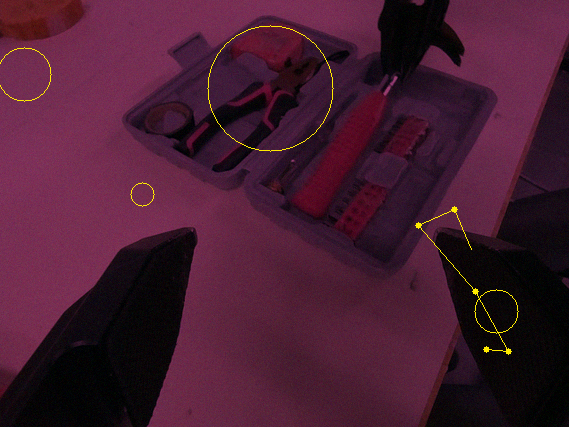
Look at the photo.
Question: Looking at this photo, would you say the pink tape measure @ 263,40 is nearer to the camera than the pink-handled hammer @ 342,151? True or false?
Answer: false

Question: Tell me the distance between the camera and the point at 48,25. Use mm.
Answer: approximately 400 mm

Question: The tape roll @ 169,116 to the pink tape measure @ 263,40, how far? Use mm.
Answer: approximately 125 mm

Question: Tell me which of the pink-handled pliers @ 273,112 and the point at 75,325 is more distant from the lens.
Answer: the pink-handled pliers @ 273,112

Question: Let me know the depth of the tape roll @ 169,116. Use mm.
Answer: approximately 303 mm

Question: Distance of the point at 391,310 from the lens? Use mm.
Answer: approximately 209 mm

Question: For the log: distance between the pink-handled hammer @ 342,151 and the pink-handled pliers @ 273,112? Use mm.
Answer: approximately 72 mm

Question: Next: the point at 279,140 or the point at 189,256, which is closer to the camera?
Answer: the point at 189,256

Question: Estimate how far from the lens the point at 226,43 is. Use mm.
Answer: approximately 347 mm

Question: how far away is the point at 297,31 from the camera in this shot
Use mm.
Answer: approximately 349 mm

